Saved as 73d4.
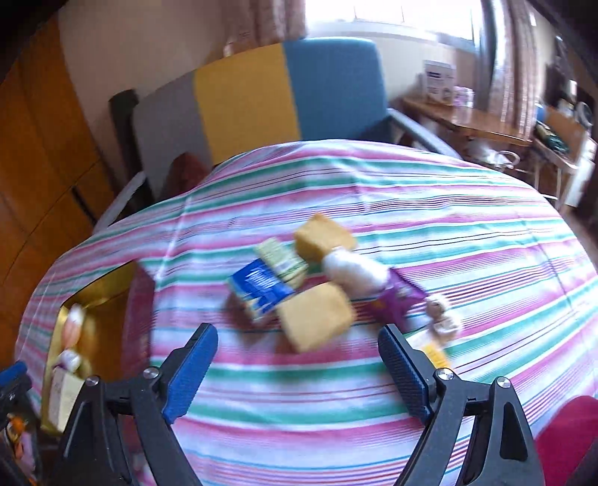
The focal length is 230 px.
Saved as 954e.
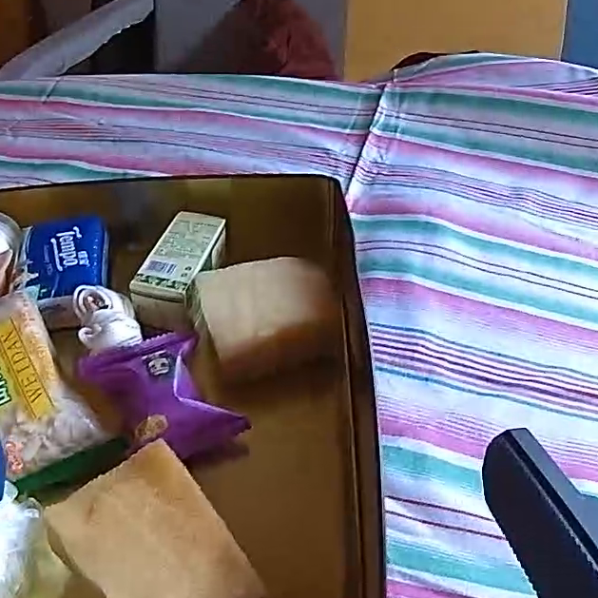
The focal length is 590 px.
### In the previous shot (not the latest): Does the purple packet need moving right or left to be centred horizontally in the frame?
left

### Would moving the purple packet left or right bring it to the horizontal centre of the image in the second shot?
right

